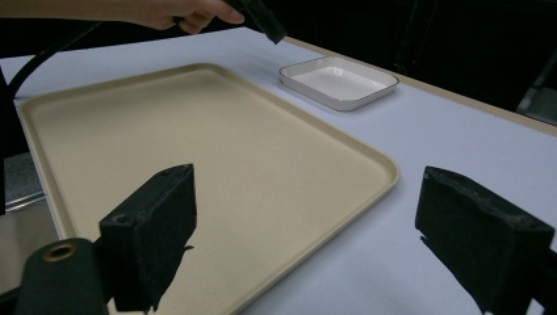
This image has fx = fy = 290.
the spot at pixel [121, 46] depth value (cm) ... 57.4
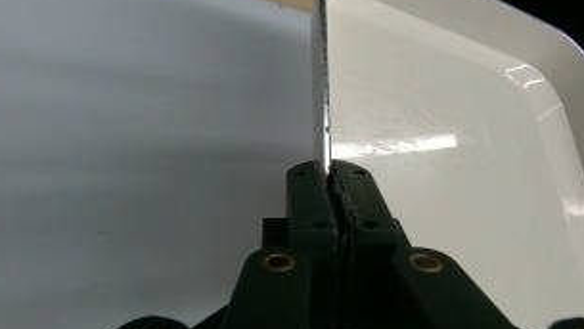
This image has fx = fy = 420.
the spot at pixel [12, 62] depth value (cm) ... 16.3
